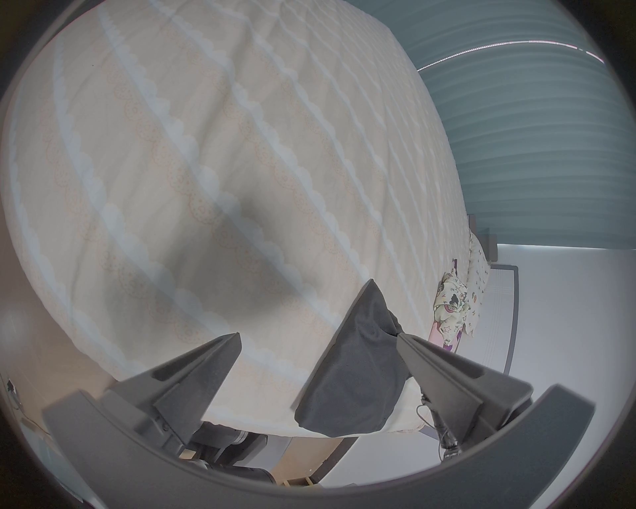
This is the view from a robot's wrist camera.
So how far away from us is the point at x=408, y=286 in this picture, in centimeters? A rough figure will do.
~33 cm

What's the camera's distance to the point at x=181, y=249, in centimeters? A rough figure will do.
~11 cm

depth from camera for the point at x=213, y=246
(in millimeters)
~121 mm

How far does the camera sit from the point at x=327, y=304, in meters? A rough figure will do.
~0.19 m

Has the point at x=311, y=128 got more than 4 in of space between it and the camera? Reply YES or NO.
YES

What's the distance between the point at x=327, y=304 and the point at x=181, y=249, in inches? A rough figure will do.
~6 in

